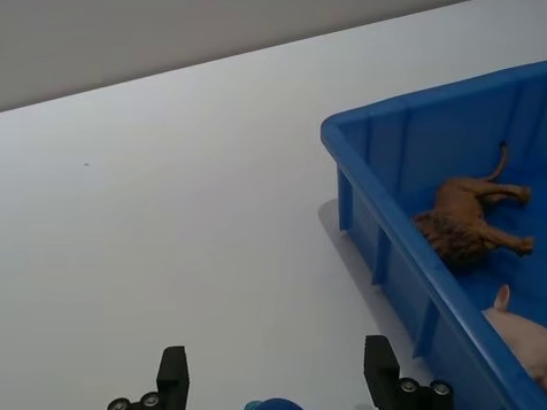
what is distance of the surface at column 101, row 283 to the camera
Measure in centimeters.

approximately 26.7cm

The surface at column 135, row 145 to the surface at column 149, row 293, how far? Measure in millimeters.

approximately 150mm

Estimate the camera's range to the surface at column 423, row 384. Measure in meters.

approximately 0.216m

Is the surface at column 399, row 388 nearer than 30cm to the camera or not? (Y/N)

Y

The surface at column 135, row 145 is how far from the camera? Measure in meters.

approximately 0.365m

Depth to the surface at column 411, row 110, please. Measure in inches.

approximately 10.0in

